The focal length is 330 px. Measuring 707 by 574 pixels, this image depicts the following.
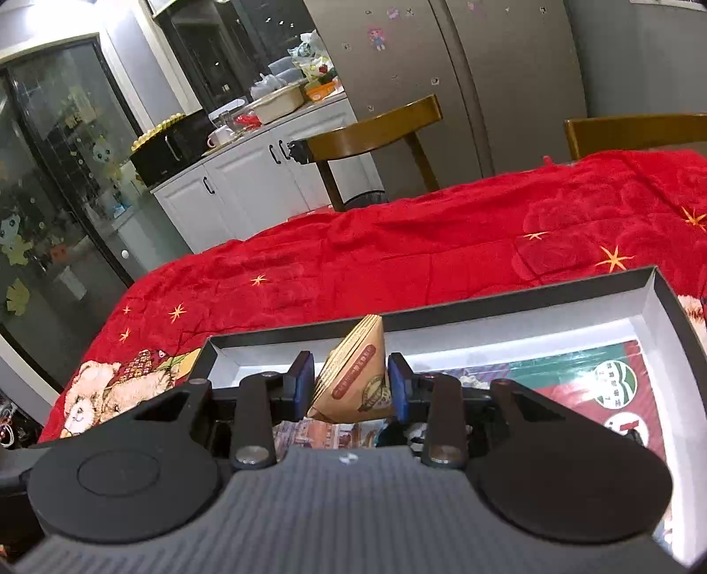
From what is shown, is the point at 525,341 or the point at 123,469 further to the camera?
the point at 525,341

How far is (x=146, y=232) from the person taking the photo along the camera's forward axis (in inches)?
73.47

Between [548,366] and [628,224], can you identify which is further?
[628,224]

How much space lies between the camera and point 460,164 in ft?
3.763

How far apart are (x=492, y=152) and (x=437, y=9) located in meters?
0.575

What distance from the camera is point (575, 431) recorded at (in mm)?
54

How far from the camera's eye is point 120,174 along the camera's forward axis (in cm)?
165.9

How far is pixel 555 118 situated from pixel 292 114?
1.178 m

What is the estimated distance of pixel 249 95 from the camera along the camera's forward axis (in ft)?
5.737

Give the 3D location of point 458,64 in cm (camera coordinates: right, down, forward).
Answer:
(37.2, -74.4, 91.3)

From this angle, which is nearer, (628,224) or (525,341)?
(525,341)

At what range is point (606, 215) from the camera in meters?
0.224

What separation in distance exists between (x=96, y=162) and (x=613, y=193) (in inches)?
88.65

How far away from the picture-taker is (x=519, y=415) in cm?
6.5

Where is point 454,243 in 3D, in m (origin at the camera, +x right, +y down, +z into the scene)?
(0.093, -0.033, 0.283)

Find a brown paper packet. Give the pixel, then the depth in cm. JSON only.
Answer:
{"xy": [355, 379], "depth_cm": 12.3}

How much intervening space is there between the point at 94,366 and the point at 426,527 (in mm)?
535

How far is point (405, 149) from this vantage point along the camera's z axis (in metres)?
1.131
